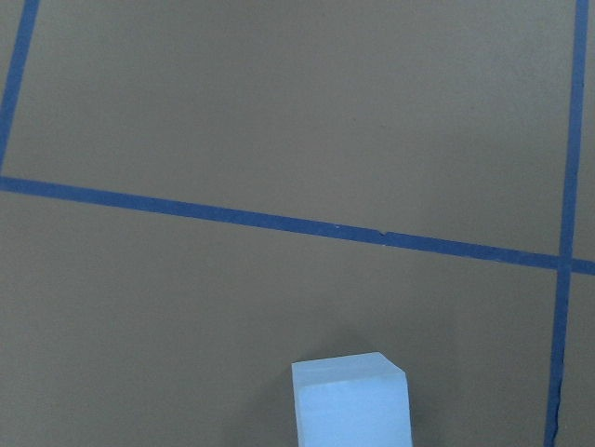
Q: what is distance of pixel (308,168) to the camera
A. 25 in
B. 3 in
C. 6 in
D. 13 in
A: D.
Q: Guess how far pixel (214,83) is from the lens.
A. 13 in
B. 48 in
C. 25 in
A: A.
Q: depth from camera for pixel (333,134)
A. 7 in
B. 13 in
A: B.
